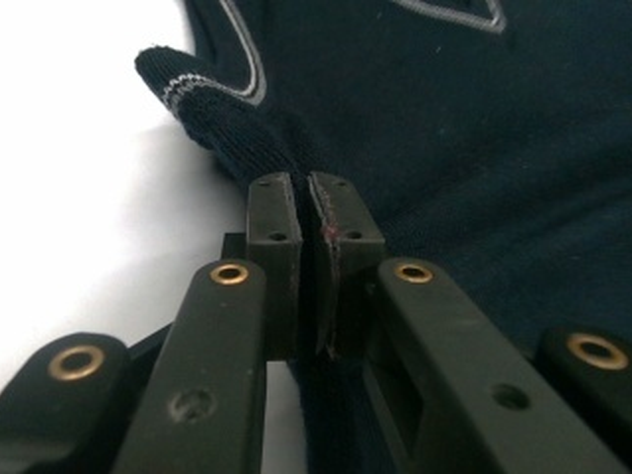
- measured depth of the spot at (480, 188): 0.202 m
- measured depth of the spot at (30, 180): 0.155 m
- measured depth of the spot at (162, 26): 0.229 m
